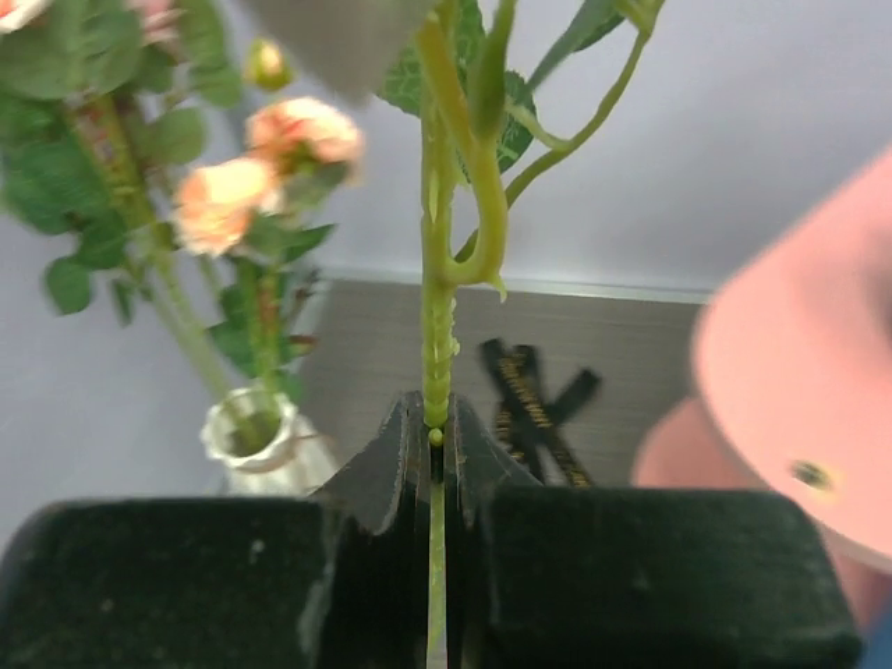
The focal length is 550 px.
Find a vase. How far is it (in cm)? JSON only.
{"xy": [296, 463], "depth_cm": 44.0}
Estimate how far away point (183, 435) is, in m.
0.62
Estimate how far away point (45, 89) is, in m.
0.25
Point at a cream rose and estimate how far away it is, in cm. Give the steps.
Location: (218, 198)
Edges: (176, 220), (280, 193)
Apparent span = √((280 − 176)² + (220 − 193)²) = 107 px
True span ≈ 6.4 cm
Depth = focal length × true span / apparent span = 550 × 6.4 / 107 = 32.9 cm
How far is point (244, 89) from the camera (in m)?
0.33
